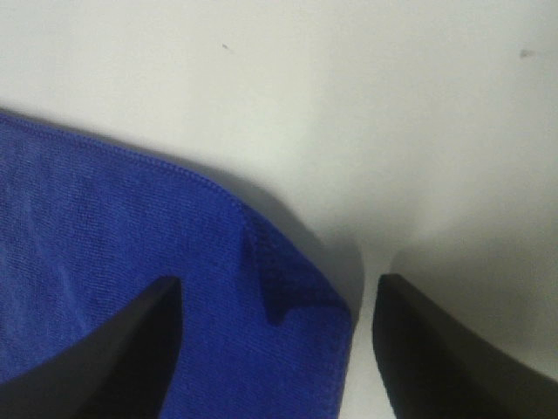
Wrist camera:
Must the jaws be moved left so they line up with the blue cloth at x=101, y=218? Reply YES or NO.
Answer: YES
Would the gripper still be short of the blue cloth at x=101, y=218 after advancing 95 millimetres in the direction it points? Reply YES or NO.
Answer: NO
